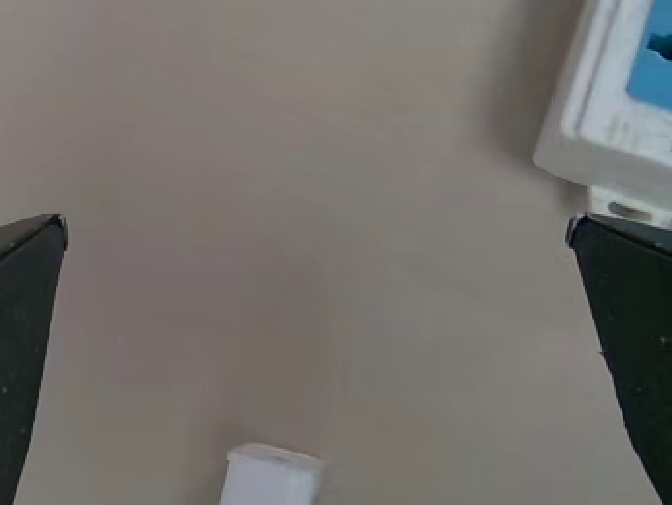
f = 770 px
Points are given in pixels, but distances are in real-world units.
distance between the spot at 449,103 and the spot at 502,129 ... 2 cm.
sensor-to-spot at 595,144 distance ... 19 cm.
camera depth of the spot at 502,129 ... 24 cm.
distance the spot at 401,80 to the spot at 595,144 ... 7 cm.
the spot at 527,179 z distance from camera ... 24 cm.
